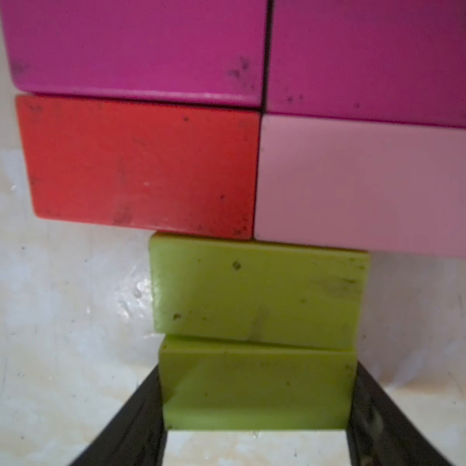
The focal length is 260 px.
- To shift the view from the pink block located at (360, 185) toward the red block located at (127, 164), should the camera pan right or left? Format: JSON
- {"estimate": "left"}
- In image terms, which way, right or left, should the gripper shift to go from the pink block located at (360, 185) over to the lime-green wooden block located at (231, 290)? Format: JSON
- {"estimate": "left"}
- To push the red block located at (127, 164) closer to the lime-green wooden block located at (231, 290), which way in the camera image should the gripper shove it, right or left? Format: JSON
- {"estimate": "right"}
